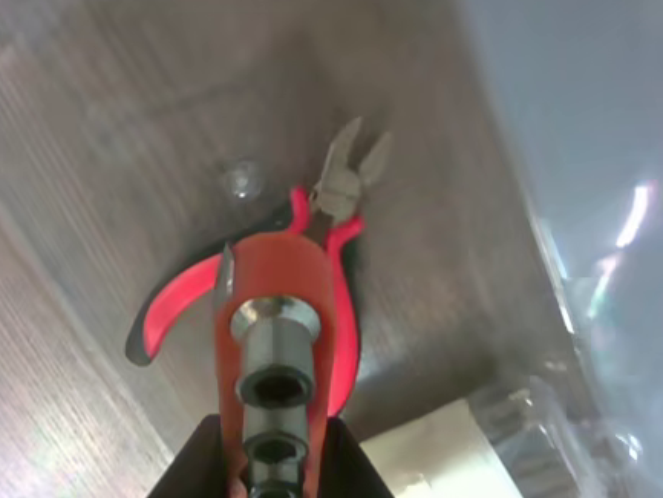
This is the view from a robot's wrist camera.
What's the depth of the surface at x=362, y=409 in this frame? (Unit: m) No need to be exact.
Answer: Roughly 0.19 meters.
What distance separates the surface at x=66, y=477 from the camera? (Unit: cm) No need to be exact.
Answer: Roughly 19 centimeters.
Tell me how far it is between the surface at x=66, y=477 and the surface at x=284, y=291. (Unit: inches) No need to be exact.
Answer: Roughly 7 inches.
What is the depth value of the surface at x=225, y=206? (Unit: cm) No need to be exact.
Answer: Roughly 16 centimeters.
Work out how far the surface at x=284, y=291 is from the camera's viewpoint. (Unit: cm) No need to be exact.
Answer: Roughly 7 centimeters.
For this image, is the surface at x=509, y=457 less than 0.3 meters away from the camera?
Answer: Yes.
